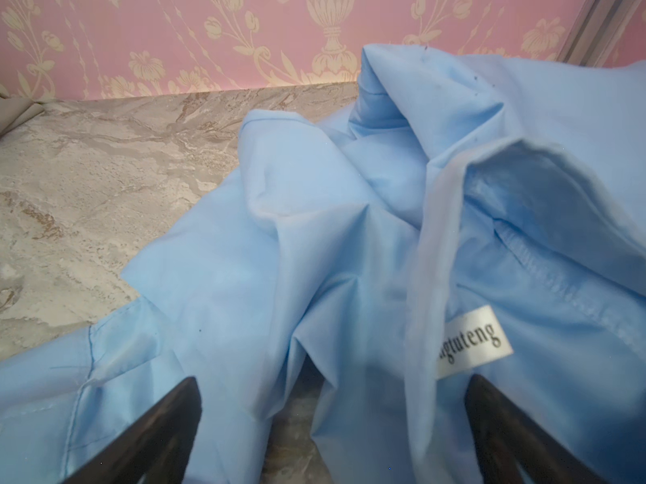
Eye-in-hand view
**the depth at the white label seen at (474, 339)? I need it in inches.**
3.8 inches, roughly.

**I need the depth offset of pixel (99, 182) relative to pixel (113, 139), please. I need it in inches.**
Just about -2.0 inches.

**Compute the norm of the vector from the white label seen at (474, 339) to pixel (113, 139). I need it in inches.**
The distance is about 16.3 inches.

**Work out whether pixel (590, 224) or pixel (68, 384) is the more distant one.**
It's pixel (68, 384).

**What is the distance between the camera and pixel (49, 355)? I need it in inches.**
6.5 inches from the camera.

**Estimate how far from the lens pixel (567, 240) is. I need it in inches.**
4.1 inches, roughly.

